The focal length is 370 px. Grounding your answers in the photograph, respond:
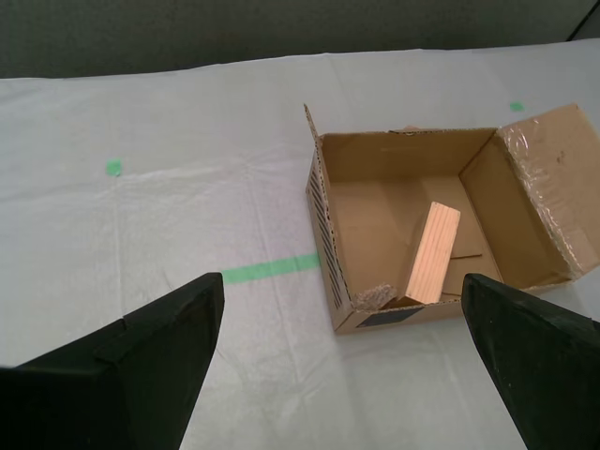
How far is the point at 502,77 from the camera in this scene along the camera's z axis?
0.678m

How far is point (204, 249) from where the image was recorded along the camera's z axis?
0.446 meters

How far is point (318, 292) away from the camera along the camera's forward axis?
439 millimetres

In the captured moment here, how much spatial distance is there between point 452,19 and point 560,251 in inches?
28.56

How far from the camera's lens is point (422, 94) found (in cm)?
62.7

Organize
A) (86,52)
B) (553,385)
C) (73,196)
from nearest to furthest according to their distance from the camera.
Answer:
(553,385)
(73,196)
(86,52)

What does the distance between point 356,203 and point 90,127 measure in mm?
382

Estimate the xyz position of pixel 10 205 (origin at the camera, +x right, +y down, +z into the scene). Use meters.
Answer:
(-0.358, -0.025, 0.440)

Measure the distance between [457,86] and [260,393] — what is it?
587mm

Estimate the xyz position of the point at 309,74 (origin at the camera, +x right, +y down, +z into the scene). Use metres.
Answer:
(0.002, -0.253, 0.614)

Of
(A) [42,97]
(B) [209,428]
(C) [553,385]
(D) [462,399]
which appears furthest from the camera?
(A) [42,97]

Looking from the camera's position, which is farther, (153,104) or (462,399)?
(153,104)

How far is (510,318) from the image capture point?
0.084 m

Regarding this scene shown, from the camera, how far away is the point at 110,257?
426mm

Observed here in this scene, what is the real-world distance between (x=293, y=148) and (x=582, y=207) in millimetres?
354

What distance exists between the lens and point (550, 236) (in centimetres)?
38.9

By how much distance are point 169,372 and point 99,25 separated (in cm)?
80.5

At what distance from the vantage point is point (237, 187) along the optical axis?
493 mm

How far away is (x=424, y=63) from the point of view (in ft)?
2.188

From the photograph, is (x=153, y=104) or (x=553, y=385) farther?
(x=153, y=104)

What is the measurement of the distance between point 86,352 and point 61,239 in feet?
1.458

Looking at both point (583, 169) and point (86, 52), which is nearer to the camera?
point (583, 169)

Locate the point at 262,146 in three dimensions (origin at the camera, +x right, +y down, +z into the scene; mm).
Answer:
(-66, -115, 529)
